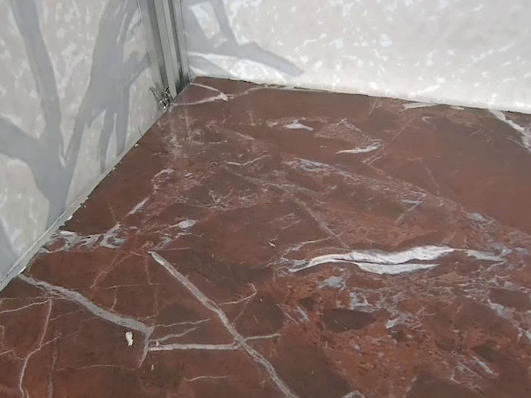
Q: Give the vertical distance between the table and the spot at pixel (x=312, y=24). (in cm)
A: 3.9 cm
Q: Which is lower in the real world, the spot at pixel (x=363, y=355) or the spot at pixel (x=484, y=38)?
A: the spot at pixel (x=363, y=355)
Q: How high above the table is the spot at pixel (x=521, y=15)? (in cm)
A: 5.5 cm
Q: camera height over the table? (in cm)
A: 19.8 cm
